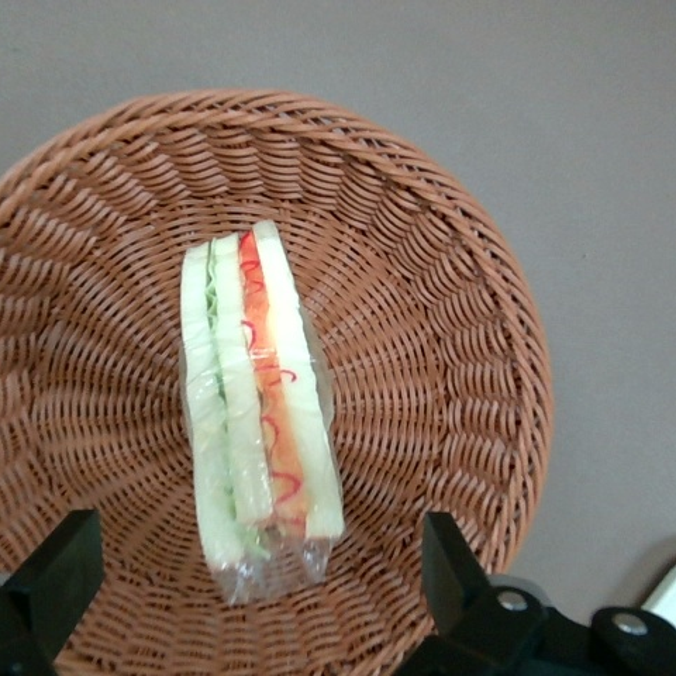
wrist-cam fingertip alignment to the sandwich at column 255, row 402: Left: 0.6 centimeters; up: 2.5 centimeters.
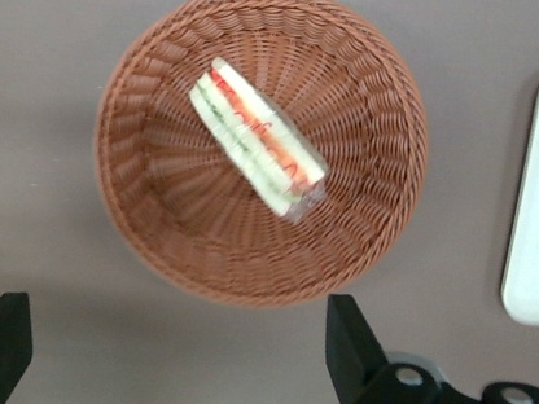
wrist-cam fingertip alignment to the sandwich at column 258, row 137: Right: 4.4 centimeters; up: 1.4 centimeters.
